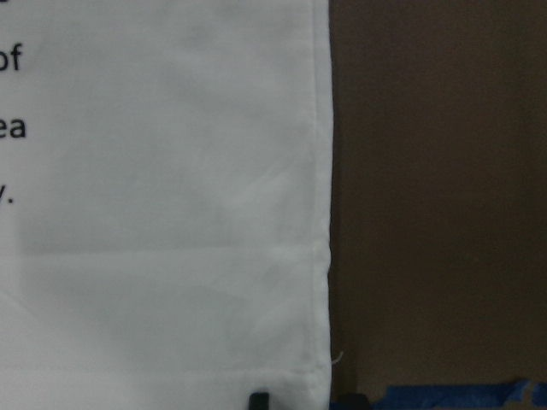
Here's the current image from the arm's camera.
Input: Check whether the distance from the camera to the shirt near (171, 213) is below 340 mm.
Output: yes
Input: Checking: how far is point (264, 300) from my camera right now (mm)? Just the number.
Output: 144
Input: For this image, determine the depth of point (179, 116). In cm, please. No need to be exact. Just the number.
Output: 14
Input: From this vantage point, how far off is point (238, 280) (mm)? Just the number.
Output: 143
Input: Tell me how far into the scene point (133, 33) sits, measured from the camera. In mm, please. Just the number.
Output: 133
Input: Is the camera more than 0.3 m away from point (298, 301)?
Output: no
